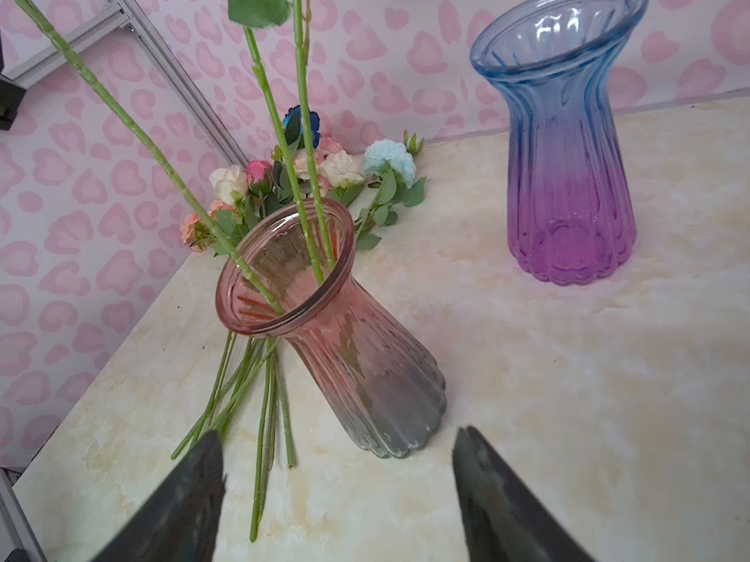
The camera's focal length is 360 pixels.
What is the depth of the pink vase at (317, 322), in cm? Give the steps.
Real size: about 21.2 cm
Edge pixels: (260, 223), (396, 456)
Size in the image = sqrt((396 - 260)^2 + (456 - 223)^2) = 270 px
Distance = focal length * real size / size in the image = 360 * 21.2 / 270 = 28.3 cm
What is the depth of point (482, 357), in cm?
34.0
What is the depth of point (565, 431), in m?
0.275
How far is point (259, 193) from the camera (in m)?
0.590
